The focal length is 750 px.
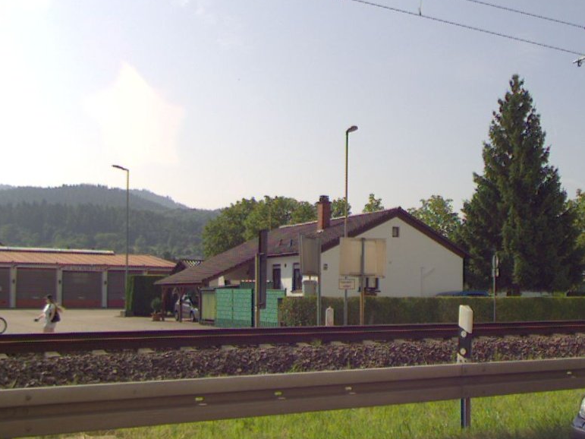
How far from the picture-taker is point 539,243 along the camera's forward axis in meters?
41.9

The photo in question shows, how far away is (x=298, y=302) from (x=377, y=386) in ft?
79.0

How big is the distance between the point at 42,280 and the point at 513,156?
46.7m

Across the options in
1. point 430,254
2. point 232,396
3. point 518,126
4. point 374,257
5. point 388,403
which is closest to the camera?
point 232,396

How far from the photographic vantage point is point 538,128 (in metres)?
42.9

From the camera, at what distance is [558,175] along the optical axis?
42.2 meters

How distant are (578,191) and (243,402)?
163 feet

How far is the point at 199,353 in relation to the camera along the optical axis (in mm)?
10048

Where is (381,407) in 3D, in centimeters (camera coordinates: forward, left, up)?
(766, -93, -189)

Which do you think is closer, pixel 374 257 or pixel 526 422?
pixel 526 422

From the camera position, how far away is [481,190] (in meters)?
42.5

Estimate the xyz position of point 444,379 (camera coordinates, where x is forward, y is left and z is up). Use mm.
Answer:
(6694, -1386, -1401)

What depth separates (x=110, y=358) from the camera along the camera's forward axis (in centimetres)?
939

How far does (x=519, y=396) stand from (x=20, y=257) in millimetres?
67238

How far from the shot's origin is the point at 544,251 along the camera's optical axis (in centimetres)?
4034

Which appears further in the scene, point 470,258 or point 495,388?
point 470,258

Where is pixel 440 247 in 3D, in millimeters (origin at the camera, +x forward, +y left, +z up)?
(40054, -8009, -1497)

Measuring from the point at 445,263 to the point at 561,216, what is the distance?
7982 mm

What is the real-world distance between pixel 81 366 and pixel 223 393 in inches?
159

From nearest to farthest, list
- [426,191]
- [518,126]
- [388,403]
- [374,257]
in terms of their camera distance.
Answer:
[388,403]
[374,257]
[518,126]
[426,191]

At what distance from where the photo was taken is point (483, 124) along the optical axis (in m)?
44.1

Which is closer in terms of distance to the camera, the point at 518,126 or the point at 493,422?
the point at 493,422

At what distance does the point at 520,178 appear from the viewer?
41.6 metres
